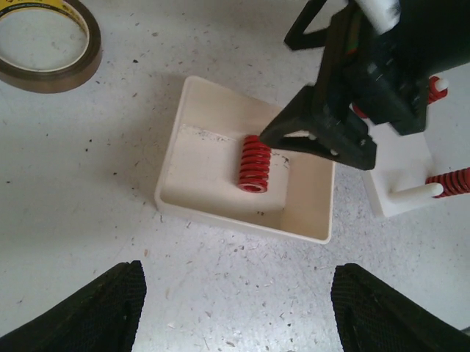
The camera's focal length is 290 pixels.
Estimate the actual length of the large spring at x=253, y=163.
(1) 57 mm (2) 39 mm
1
Need the closer of the shallow white tray at x=192, y=196 and the white peg block at x=400, y=165 to the camera.
(1) the white peg block (2) the shallow white tray
2
the large spring at x=253, y=163, width
(1) 30 mm (2) 43 mm
1
Work out how far the large spring at x=253, y=163 is from the camera's viewpoint.
(1) 277 mm (2) 113 mm (3) 177 mm
1
Measure the straight-line distance from the white peg block at x=400, y=165 to the large spring at x=253, y=163.
(1) 215 mm (2) 889 mm (3) 1809 mm (4) 437 mm
1
